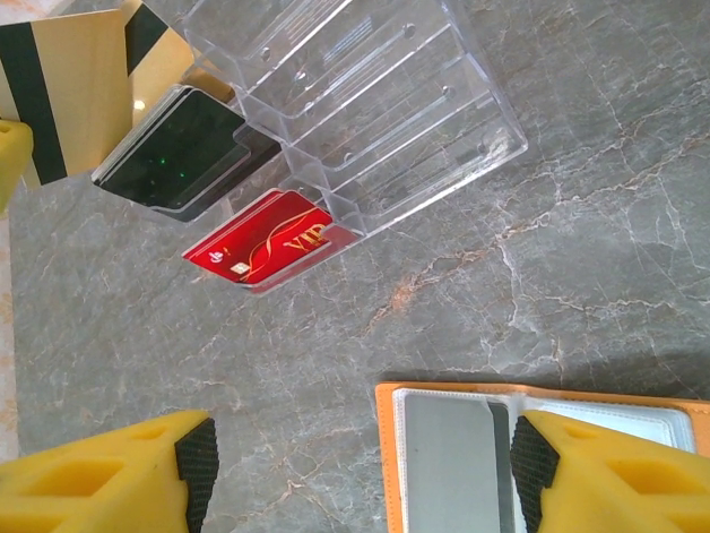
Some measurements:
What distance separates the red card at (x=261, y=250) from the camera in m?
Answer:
From the viewpoint of this photo, the red card at (x=261, y=250) is 0.260 m away.
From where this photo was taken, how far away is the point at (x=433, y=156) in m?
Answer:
The point at (x=433, y=156) lies at roughly 0.237 m from the camera.
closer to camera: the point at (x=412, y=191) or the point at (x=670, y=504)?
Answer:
In this photo, of the point at (x=412, y=191) and the point at (x=670, y=504), the one closer to the camera is the point at (x=670, y=504).
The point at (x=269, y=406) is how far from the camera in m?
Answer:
The camera sees the point at (x=269, y=406) at a depth of 0.304 m.
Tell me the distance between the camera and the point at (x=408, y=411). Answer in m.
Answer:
The point at (x=408, y=411) lies at roughly 0.234 m from the camera.
